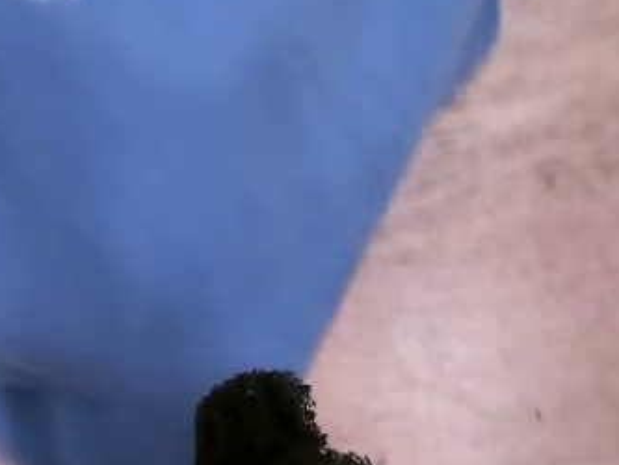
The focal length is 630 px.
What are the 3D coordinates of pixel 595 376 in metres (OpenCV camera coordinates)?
(0.077, 0.039, 0.202)

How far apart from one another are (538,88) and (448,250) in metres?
0.052

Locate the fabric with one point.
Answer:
[142,73]

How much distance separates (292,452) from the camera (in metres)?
0.088

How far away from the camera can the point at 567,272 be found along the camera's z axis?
199 mm

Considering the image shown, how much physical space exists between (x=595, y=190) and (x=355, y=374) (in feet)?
0.276

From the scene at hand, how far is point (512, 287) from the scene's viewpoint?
19.8cm

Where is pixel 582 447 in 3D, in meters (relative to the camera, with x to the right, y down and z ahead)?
(0.073, 0.059, 0.202)

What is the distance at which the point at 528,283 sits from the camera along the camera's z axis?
0.650 ft

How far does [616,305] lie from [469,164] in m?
0.055

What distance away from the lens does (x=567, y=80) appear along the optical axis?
196 mm

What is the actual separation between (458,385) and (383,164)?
67 millimetres

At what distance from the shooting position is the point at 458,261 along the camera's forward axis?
0.642 ft

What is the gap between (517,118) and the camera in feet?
0.641

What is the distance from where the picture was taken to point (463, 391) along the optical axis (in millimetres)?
198
